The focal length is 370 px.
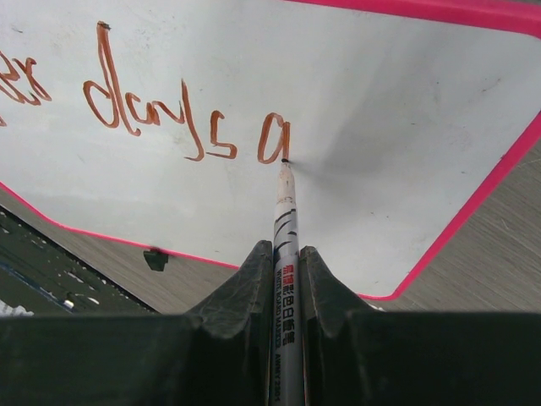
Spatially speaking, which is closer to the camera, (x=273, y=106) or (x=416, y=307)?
(x=273, y=106)

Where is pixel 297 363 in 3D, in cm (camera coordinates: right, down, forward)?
(0.7, 4.2, 9.5)

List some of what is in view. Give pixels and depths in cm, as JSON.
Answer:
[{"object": "marker", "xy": [285, 199], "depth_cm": 15.5}]

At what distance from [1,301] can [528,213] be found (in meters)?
0.587

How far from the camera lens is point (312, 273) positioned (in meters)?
0.107

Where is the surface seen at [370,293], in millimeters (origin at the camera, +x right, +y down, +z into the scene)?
(90, 81, 320)

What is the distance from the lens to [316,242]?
0.254 metres

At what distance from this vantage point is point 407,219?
19.4 cm

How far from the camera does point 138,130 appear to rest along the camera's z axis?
19.2 cm

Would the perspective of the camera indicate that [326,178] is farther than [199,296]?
No

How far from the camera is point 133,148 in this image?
0.209 meters

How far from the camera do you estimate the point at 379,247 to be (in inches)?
9.24

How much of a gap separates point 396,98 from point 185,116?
0.094 m

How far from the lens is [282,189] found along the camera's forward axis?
16.1 centimetres

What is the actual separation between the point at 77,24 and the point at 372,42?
0.107 m

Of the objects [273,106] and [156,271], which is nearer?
[273,106]

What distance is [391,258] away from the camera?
0.244 metres

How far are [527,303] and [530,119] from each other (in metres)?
0.298
